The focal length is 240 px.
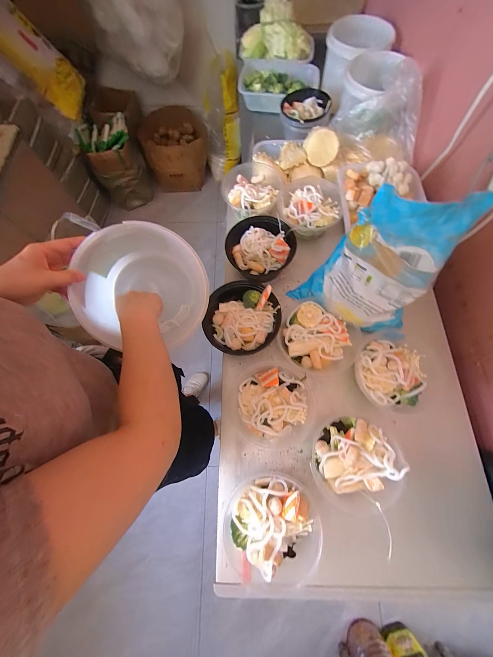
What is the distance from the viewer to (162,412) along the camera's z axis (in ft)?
0.888

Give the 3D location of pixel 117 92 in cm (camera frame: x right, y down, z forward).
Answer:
(-99.1, -180.5, 182.5)

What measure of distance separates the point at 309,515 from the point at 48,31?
9.089 ft

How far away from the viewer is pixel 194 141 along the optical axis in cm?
180.7

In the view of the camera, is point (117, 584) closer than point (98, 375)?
No

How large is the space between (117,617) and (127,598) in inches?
2.88

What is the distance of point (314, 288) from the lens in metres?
0.555

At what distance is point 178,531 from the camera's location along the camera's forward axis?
119.6 centimetres

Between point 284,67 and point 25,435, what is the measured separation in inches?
59.48

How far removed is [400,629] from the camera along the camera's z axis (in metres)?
1.035

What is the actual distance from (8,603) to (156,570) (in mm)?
1482

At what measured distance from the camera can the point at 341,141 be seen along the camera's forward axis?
2.444 ft

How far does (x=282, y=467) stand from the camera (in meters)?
0.482

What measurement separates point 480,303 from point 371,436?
439 mm

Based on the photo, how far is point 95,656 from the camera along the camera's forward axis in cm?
105.7

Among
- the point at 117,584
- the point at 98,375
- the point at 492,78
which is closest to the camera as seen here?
the point at 98,375

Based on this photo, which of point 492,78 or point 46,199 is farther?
point 46,199

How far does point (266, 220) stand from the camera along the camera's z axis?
0.599 meters

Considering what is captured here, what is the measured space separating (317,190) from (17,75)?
2.030 metres

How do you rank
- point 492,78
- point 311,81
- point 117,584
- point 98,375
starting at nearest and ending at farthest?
1. point 98,375
2. point 492,78
3. point 311,81
4. point 117,584

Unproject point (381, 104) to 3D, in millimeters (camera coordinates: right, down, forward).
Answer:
(388, -648, 687)

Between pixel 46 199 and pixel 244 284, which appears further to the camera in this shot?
pixel 46 199

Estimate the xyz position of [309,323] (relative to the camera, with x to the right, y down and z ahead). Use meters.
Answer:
(0.134, -0.011, 0.506)
